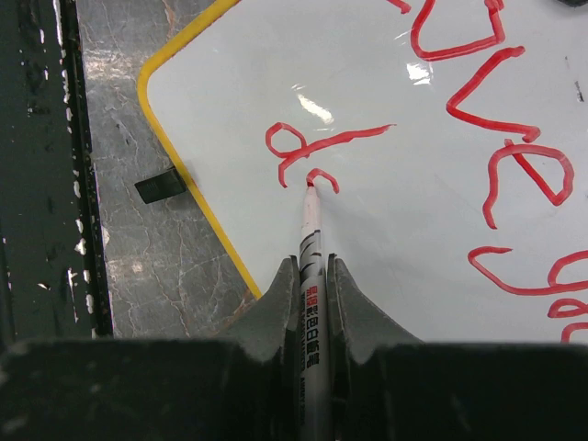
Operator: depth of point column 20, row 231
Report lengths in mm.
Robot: 229 mm
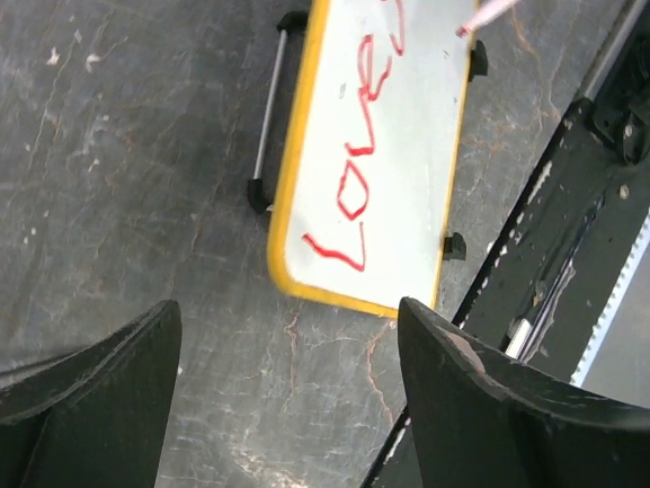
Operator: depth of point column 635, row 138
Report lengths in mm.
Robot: 463 mm
